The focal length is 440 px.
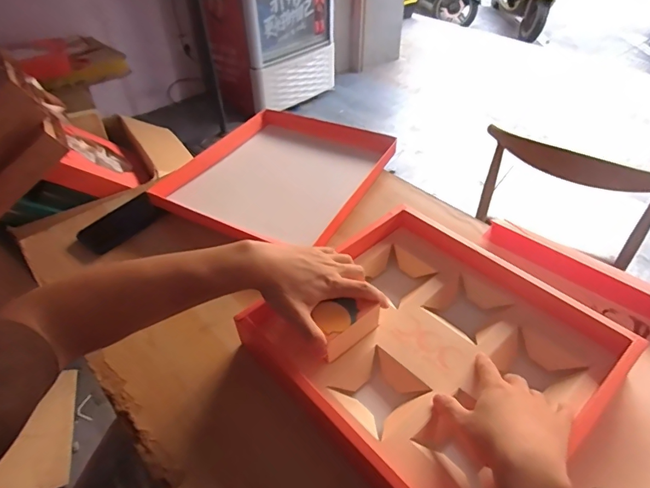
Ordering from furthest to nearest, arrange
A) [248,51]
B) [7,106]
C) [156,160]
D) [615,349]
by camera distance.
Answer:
[248,51] → [156,160] → [7,106] → [615,349]

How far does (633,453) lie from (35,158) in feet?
4.49

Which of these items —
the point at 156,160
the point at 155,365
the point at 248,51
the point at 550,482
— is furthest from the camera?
the point at 248,51

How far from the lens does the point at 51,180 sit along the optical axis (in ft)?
4.00

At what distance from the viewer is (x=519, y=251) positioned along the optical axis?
2.190 feet

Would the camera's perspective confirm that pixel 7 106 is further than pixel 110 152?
No

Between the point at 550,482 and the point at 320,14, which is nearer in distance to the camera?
the point at 550,482

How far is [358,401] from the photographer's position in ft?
1.64

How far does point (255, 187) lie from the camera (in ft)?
3.11

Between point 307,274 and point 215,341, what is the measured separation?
18.4 cm

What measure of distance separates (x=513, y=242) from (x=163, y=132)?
5.132ft

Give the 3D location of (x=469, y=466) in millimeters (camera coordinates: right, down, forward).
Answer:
(149, 229, 447)

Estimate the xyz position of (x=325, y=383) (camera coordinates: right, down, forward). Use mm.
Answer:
(1, 161, 502)

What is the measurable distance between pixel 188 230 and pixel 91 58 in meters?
1.61

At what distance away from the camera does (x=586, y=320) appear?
520 millimetres

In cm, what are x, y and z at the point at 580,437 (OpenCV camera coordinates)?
(24.6, 18.6, 41.9)

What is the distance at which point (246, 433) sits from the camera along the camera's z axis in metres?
0.48

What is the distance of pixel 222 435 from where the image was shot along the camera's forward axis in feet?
1.57

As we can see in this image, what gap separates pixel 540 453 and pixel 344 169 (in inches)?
30.01

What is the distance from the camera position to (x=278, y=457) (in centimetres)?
45.5

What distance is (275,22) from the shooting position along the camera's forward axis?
2.40 metres

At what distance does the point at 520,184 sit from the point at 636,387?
3.454 ft
